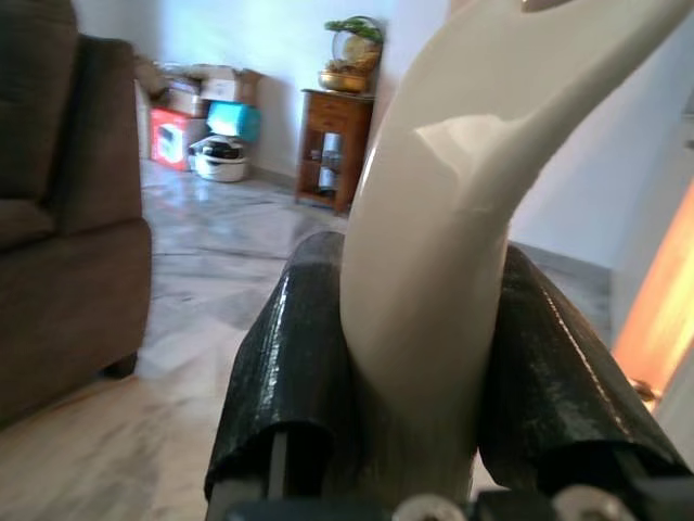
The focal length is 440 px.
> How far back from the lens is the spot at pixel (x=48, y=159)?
about 0.835 m
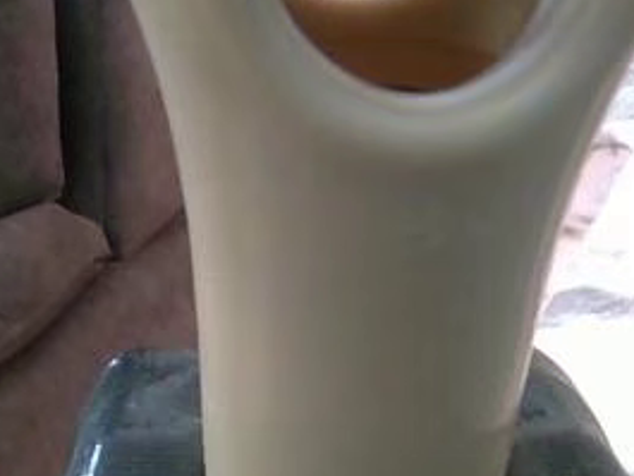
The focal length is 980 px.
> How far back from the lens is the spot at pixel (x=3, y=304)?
about 0.770 m
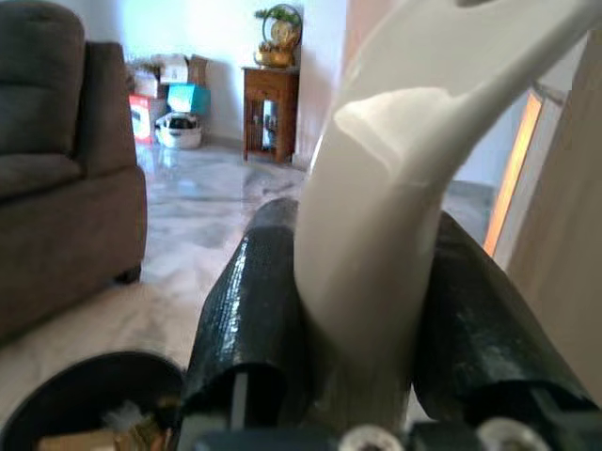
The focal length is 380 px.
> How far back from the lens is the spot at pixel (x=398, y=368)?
about 0.064 m
